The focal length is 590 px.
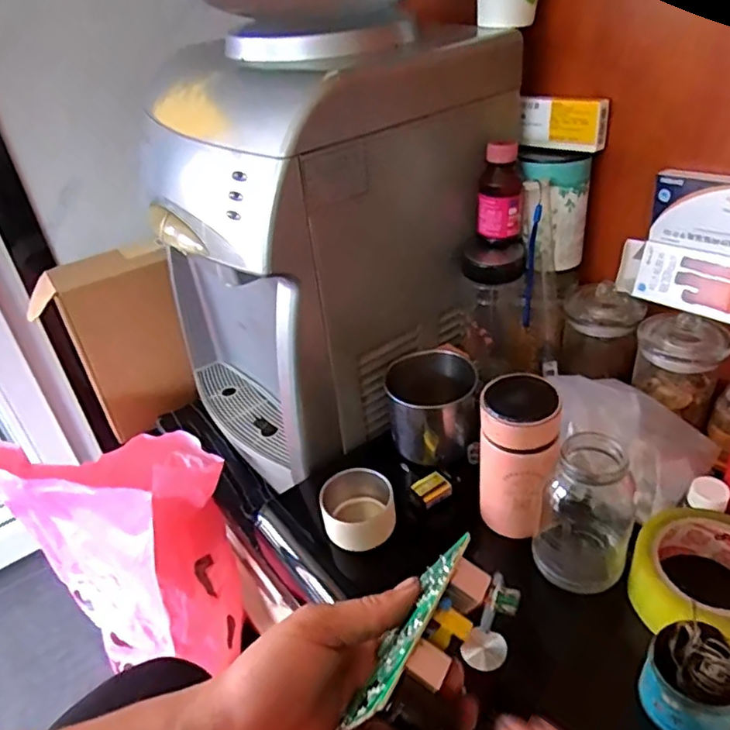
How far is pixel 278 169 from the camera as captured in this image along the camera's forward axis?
1.518ft

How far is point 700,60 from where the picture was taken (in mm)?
489

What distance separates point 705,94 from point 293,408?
455mm

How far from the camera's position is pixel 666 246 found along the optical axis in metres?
0.544

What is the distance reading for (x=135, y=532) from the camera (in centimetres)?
64.8

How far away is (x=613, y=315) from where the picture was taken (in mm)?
605

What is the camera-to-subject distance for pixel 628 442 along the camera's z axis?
1.716 feet

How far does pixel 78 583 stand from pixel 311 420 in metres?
0.464

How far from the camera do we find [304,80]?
0.499 metres

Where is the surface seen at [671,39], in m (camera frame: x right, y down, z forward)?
(0.258, -0.275, 0.501)

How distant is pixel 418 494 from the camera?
57.0cm

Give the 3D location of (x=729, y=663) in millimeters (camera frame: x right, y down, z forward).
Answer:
(226, 185, 368)

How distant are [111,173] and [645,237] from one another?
0.735 metres

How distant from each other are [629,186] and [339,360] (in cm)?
33.4

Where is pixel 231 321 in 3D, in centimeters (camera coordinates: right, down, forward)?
(-17.0, -5.6, 75.5)

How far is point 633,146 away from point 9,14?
75.7 cm

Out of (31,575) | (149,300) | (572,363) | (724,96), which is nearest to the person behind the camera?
(724,96)

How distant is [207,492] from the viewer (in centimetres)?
68.8

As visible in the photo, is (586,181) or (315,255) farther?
(586,181)

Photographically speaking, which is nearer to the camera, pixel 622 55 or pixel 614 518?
pixel 614 518

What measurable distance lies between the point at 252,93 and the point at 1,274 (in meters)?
0.557

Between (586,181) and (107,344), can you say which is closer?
(586,181)

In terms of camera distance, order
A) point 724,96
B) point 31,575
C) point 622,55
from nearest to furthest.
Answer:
point 724,96
point 622,55
point 31,575
